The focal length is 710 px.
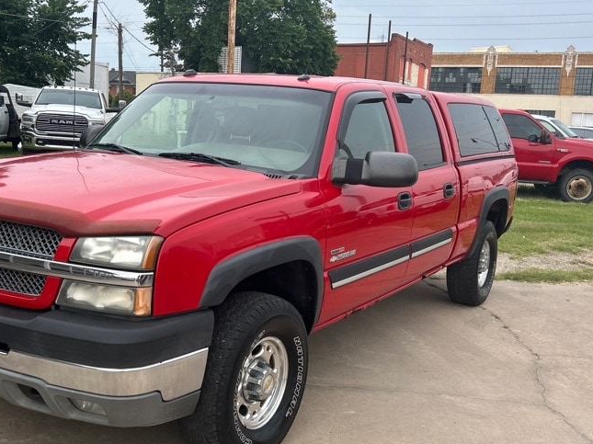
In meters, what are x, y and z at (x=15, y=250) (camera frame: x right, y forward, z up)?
(-1.15, 2.82, -0.12)

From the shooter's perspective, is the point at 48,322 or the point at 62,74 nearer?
the point at 48,322

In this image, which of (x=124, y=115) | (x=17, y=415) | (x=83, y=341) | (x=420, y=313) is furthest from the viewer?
(x=420, y=313)

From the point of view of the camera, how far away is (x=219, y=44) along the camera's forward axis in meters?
42.8

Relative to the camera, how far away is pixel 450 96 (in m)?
5.96

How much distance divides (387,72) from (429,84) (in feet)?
49.7

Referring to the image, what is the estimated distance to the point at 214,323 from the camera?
9.82 feet

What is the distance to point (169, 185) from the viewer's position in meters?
3.21

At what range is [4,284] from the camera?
2870 millimetres

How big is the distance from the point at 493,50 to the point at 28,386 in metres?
69.8

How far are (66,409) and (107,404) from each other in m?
0.21

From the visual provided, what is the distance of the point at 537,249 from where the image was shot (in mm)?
9631

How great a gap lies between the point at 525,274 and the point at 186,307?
19.8 ft

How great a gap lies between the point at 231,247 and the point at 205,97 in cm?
166

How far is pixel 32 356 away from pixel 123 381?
15.2 inches

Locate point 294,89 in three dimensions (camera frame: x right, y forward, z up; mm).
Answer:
(-14, 4262, 787)

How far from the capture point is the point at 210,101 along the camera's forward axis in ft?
14.3

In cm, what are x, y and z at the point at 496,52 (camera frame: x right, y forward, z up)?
(1841, 6774, 1560)

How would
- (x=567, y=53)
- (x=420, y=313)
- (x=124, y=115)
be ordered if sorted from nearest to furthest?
(x=124, y=115), (x=420, y=313), (x=567, y=53)

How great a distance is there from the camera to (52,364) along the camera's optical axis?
2657mm

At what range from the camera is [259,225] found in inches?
126

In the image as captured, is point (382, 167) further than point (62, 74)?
No
